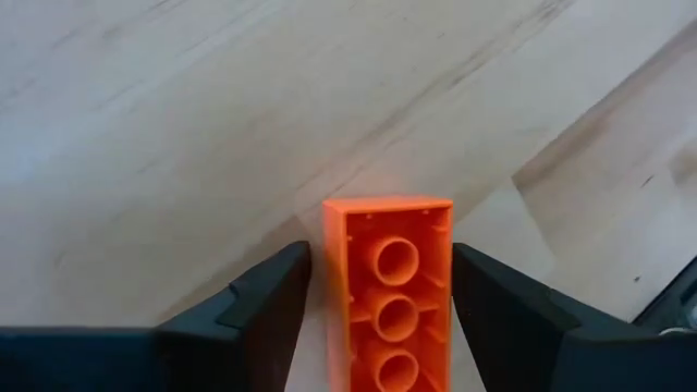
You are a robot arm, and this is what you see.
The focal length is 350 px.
The actual distance between the point at column 442, row 221 and the point at column 280, row 69 is close to 5.9 cm.
The actual distance between the point at column 210, row 57 and the point at column 553, row 224 is close to 12.3 cm.
The actual distance between the point at column 330, row 247 and the point at column 24, row 81 is close to 8.0 cm.
The picture puts the point at column 24, row 81 at a depth of 7.9 cm.
